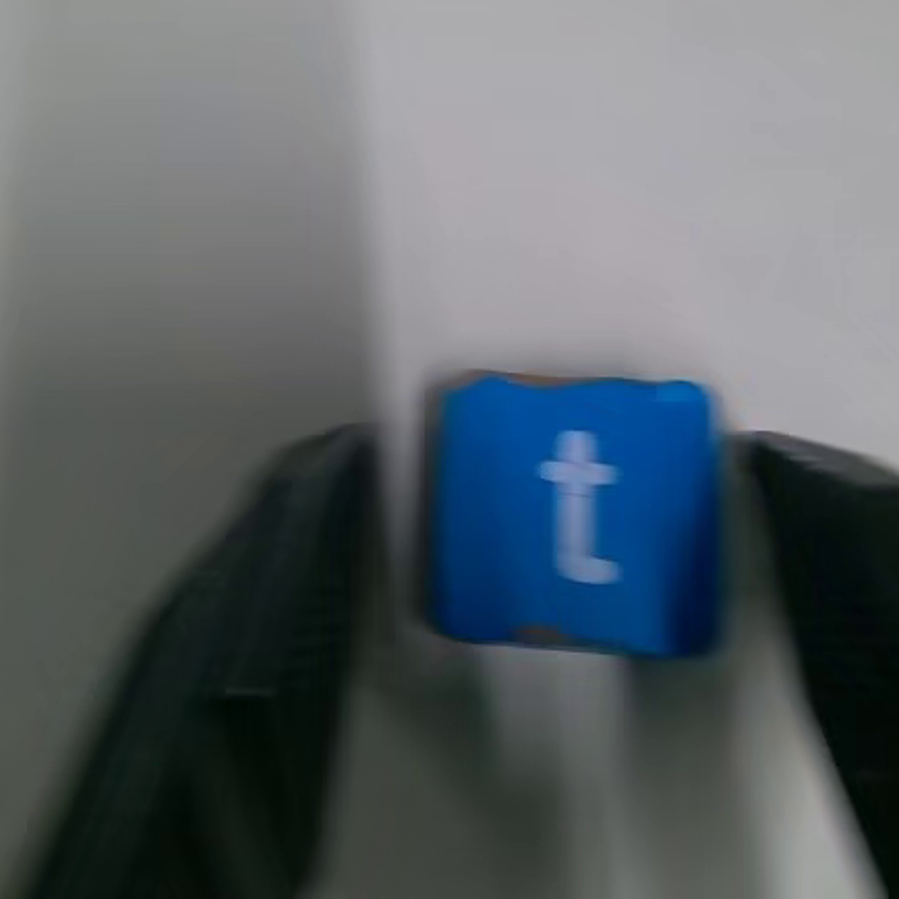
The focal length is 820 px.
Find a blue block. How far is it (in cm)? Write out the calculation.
Location: (574, 485)
Edges: (433, 511), (719, 520)
Apparent size = √((719 - 433)² + (520 - 511)²) = 286 px
True size ≈ 3.4 cm
Distance = focal length × true size / apparent size = 820 × 3.4 / 286 = 9.7 cm
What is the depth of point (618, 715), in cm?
10.0
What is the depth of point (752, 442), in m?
0.099
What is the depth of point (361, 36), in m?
0.141
